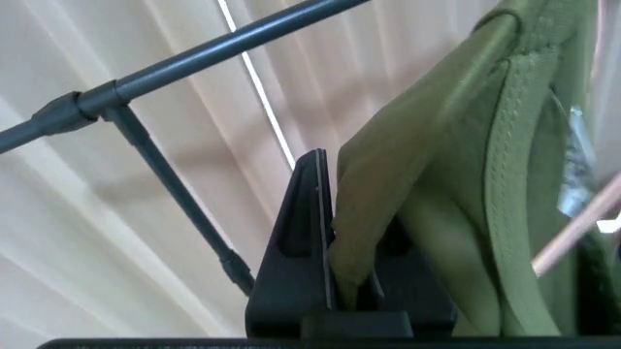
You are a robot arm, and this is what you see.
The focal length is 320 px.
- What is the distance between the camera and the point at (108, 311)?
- ~73.6 cm
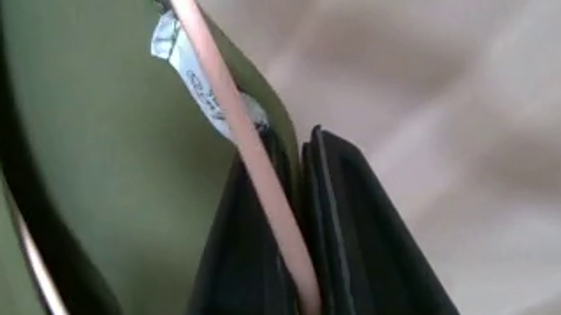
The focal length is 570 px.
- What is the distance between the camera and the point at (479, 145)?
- ~43.7 cm
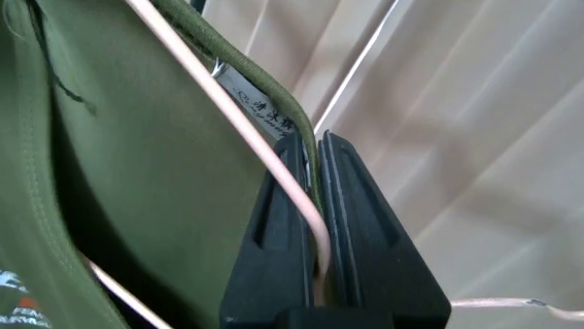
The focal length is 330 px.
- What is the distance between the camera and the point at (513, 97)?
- ~38.8 cm
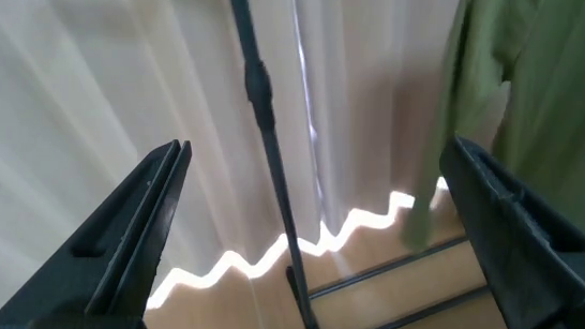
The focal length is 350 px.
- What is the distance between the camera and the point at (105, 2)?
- ~48.5 cm
